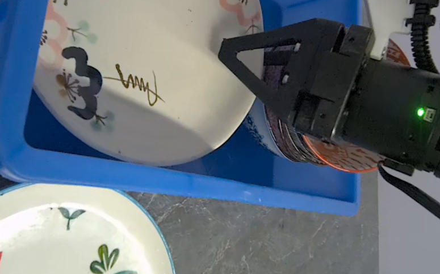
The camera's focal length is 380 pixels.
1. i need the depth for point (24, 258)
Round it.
21 cm
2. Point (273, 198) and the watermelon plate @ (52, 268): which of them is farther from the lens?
point (273, 198)
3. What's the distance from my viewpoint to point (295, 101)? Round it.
25 cm
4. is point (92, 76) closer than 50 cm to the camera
yes
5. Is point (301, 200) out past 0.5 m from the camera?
no
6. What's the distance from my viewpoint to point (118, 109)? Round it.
26 cm
